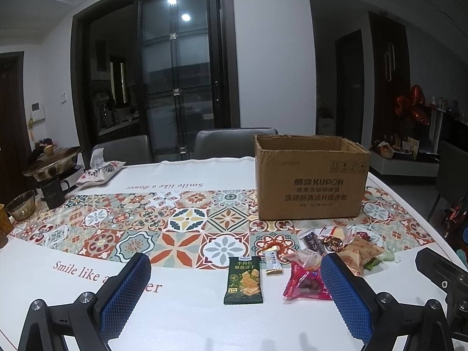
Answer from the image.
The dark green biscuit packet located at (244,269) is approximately 4.6 cm in width.
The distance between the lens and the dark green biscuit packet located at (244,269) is 29.7 cm.
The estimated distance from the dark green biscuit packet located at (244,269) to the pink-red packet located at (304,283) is 9.2 cm.
